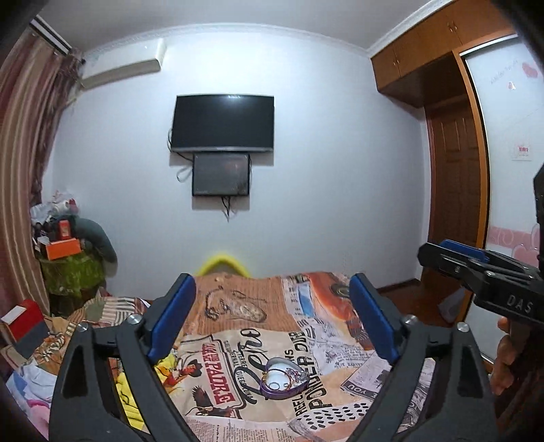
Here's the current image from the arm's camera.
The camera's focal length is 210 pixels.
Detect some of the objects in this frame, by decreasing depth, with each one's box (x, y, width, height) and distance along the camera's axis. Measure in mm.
1. yellow chair: [197, 254, 54, 24], 1475 mm
2. brown wooden door: [372, 45, 29, 45], 1386 mm
3. black monitor: [192, 153, 58, 44], 1372 mm
4. black wall-mounted television: [171, 95, 103, 57], 1327 mm
5. purple heart-shaped box: [260, 357, 50, 43], 341 mm

